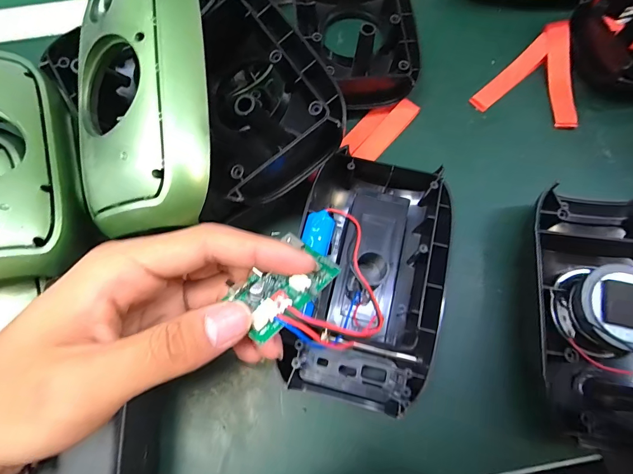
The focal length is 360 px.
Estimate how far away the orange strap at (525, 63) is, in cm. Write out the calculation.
Edge pixels: (468, 101), (574, 101)
Actual span ~ 8.8 cm
Apparent span = 574 - 468 = 106 px
Depth = focal length * actual span / apparent span = 360 * 8.8 / 106 = 29.9 cm
